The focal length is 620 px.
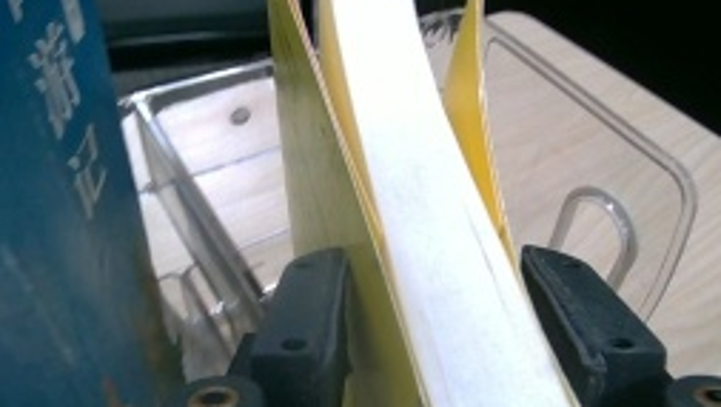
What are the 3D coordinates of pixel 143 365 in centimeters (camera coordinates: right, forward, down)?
(-7.8, 22.1, 5.9)

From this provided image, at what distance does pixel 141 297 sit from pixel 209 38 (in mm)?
882

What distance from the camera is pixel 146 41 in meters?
1.020

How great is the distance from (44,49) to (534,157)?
210mm

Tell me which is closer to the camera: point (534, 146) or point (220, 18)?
point (534, 146)

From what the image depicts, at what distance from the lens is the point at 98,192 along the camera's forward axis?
0.663 feet

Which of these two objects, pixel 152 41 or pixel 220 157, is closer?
pixel 220 157

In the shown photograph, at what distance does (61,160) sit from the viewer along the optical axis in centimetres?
17.2

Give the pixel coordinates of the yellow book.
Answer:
[440, 345]

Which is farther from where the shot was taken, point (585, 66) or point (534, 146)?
point (585, 66)

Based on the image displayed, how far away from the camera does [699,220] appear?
1.420 feet

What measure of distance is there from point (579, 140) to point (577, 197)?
0.026m

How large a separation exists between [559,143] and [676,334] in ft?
0.541

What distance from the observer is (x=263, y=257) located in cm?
36.6

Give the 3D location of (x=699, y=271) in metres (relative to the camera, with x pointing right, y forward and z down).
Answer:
(0.222, 0.396, 0.045)

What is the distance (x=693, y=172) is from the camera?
1.551ft

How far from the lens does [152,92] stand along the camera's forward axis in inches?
9.27

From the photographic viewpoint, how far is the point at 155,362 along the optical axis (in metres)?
0.241
